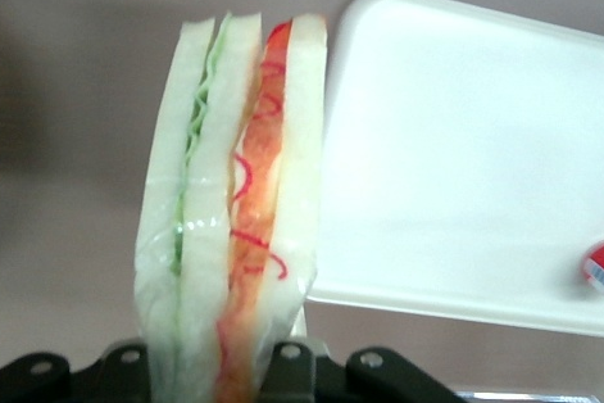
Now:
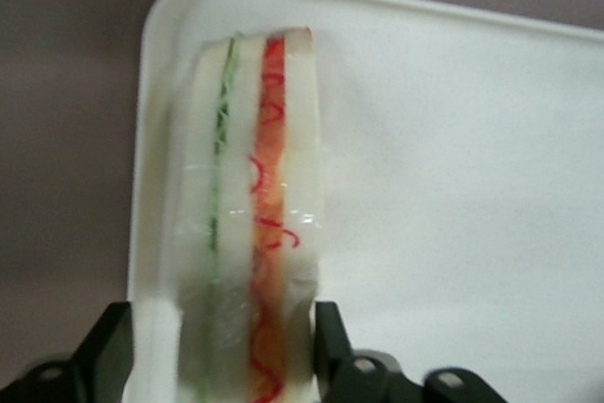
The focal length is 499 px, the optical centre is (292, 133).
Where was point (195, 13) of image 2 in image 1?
[368, 11]
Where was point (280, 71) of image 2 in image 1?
moved
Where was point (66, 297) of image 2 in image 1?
hidden
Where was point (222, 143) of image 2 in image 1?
moved
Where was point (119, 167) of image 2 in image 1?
hidden
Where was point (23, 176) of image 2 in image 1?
hidden
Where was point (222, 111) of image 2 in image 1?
moved
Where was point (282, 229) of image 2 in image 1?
moved
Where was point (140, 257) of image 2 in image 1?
hidden
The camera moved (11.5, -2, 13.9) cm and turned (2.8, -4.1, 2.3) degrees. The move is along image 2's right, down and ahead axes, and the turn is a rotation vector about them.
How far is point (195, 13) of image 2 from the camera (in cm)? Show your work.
Same point in image 1: (368, 11)
Lens distortion: small
Corrected for the turn = (368, 11) rotated by (-2.8, 4.1, -2.3) degrees = (399, 31)
Parallax in x = 399 − 195 = 204 px
Pixels from centre = 399 − 292 = 107 px
Depth = (focal length × move right − pixels from centre × move ahead) ÷ parallax = (499 × 11.5 − 107 × 13.9) ÷ 204 = (5738.5 − 1487.3) ÷ 204 = 4251.2 ÷ 204 = 20.8 cm
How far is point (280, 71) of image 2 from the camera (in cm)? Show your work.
Same point in image 1: it moved, so can't triangulate
Depth ≈ 15.5 cm
